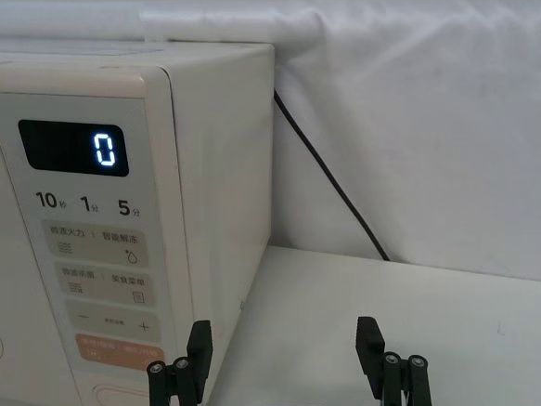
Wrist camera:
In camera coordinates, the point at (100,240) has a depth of 19cm.
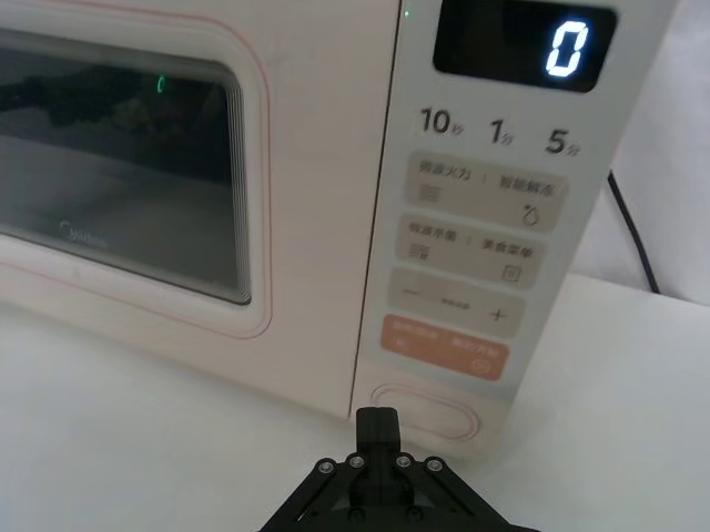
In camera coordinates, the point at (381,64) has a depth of 16cm.
